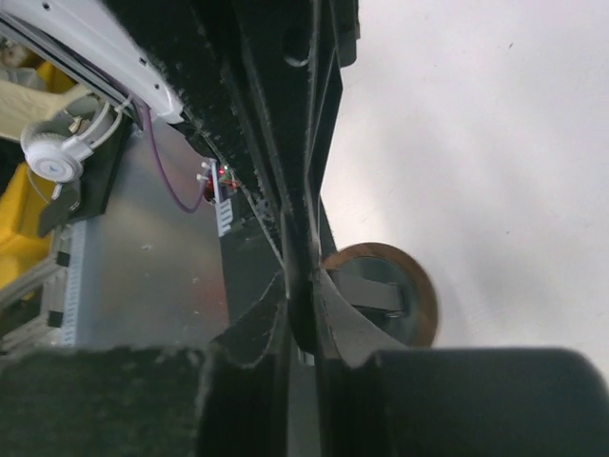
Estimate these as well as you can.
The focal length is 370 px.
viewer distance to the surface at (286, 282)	4.9 inches
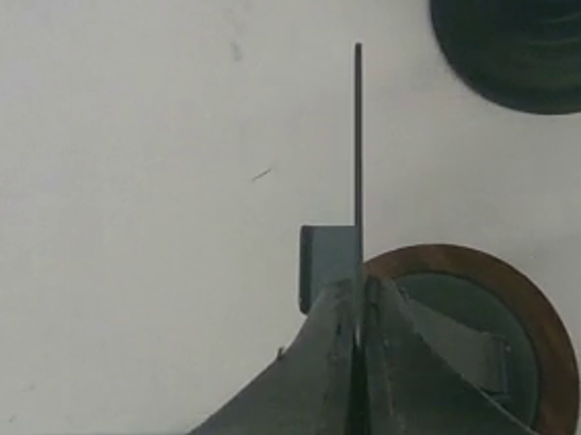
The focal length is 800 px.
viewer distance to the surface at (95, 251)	15.3 inches
